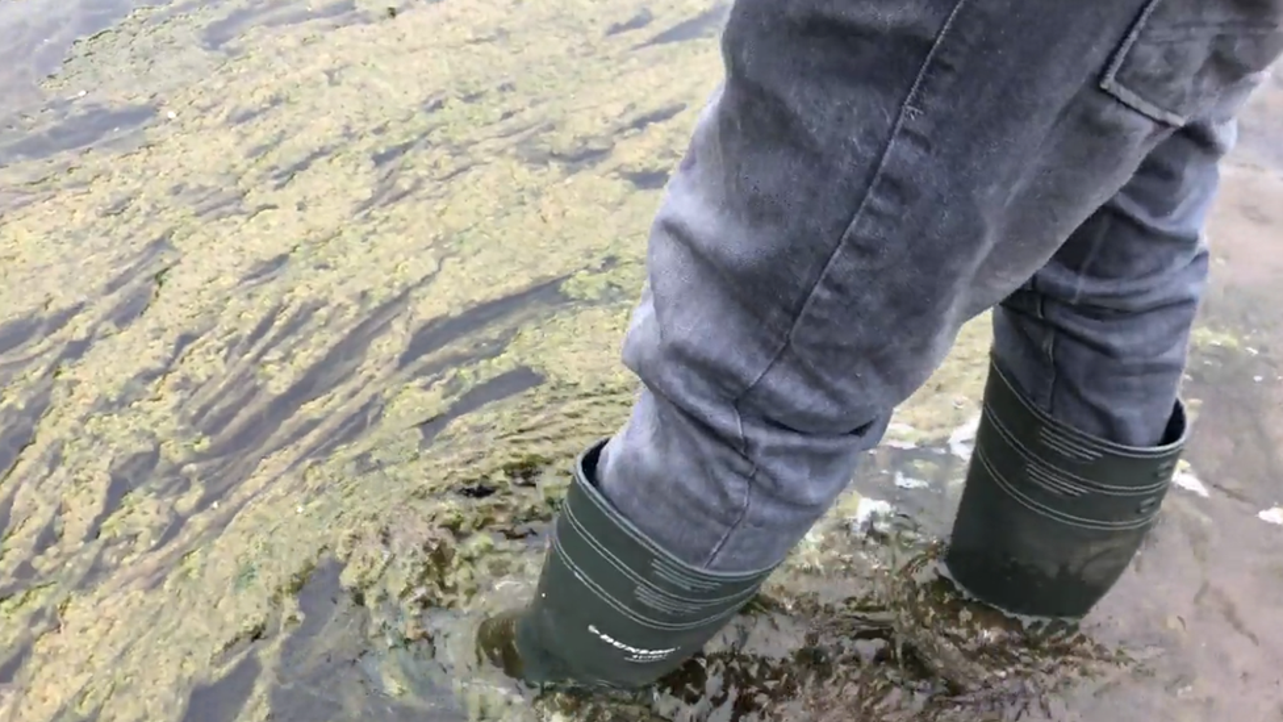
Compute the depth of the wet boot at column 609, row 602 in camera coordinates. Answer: The depth is 1.165 m.
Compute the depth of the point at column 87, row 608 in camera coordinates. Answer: The depth is 1.427 m.
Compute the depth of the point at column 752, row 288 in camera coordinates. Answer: The depth is 0.994 m.
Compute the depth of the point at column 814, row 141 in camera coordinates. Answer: The depth is 0.932 m.
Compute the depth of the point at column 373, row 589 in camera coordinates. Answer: The depth is 1.420 m.
